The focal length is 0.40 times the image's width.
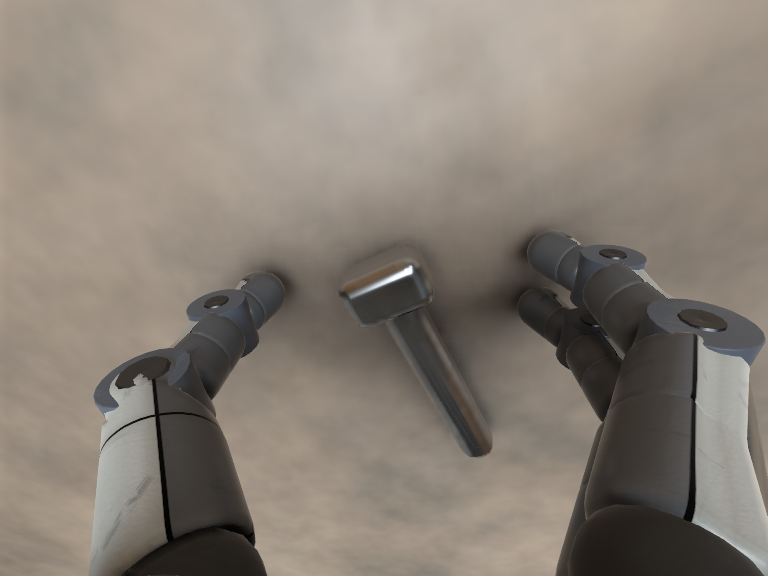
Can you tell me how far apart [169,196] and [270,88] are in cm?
5.8

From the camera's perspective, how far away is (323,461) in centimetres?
20.3

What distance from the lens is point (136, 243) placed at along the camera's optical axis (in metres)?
0.136

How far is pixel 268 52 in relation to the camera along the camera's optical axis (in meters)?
0.102

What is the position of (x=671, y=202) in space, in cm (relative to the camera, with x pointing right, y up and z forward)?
(10.3, 3.1, 11.8)

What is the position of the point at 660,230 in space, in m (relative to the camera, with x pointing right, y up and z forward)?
(0.104, 0.022, 0.123)

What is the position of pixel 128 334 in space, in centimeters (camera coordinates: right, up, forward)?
(-12.5, -2.3, 16.0)

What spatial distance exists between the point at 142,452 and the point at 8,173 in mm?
140

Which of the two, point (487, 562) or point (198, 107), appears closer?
point (198, 107)

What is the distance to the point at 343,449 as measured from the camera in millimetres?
196

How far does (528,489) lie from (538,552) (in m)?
0.083

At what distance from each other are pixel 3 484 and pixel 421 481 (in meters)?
0.298

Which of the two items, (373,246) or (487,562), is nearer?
(373,246)

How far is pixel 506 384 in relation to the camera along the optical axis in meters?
0.164

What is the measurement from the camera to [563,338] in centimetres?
10.8

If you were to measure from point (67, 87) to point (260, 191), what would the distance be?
0.068 metres

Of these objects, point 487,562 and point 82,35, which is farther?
point 487,562

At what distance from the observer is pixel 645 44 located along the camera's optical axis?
3.79 inches

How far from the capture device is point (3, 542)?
0.281 meters

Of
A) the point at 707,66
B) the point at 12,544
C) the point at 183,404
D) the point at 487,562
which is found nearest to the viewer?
the point at 183,404

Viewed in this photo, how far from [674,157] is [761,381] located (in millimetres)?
128

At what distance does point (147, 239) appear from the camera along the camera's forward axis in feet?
0.442

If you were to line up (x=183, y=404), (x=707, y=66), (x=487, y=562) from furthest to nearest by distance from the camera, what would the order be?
(x=487, y=562), (x=707, y=66), (x=183, y=404)
